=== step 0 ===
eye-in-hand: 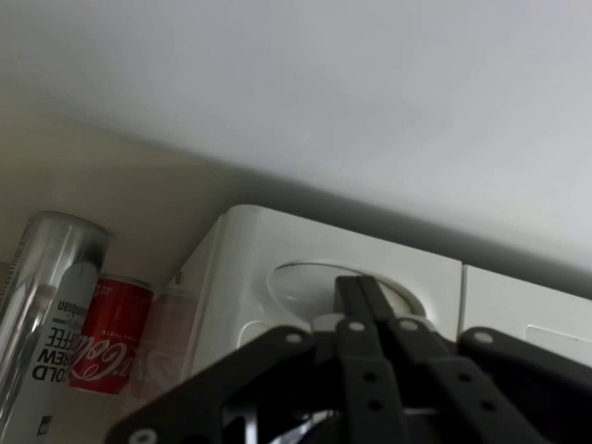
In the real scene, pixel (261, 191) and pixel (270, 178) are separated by 18 mm, point to point.
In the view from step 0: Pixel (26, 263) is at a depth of 275 mm.
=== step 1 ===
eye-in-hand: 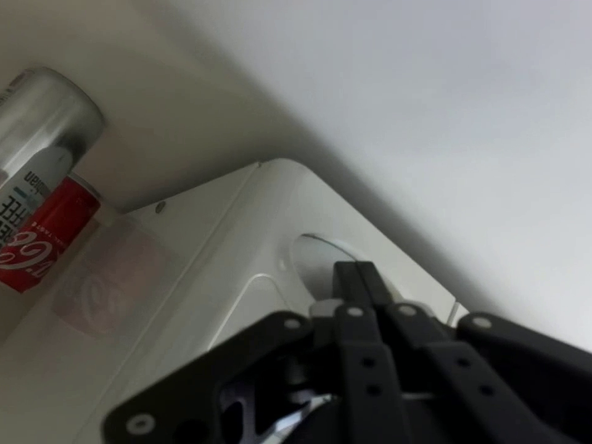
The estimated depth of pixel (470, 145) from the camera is 147 mm.
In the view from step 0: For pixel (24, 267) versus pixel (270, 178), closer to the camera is pixel (270, 178).
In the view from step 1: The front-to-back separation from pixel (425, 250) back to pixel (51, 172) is 41 mm.
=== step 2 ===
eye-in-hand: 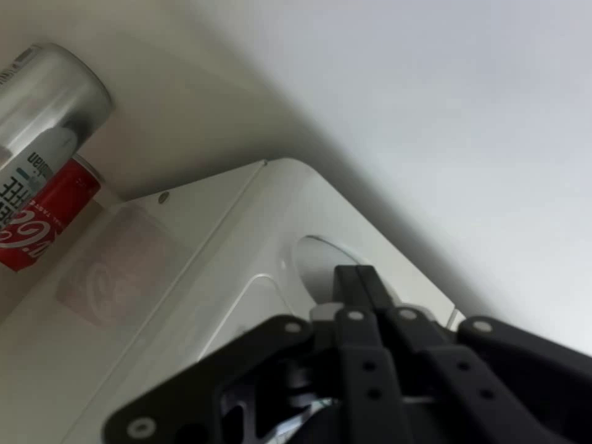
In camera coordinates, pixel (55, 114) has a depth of 239 mm.
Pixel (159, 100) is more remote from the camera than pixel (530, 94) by 121 mm.
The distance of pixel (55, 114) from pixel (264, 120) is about 125 mm.
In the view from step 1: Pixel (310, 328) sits 114 mm from the camera.
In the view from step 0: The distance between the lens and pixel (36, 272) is 274 mm.
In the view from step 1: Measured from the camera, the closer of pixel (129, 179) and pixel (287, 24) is pixel (287, 24).
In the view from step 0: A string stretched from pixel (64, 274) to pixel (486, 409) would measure 268 mm.
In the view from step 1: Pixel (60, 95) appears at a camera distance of 250 mm.
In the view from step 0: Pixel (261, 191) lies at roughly 225 mm from the camera.
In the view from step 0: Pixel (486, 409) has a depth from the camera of 87 mm.
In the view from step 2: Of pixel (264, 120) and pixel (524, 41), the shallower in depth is pixel (524, 41).
